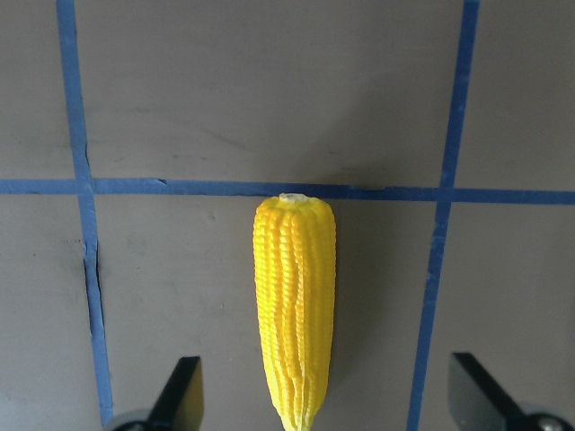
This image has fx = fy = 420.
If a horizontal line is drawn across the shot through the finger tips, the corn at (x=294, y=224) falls above it.
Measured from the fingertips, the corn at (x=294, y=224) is 3.7 inches away.
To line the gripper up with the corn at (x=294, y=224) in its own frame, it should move 0.4 inches to the left and 1.7 inches up.
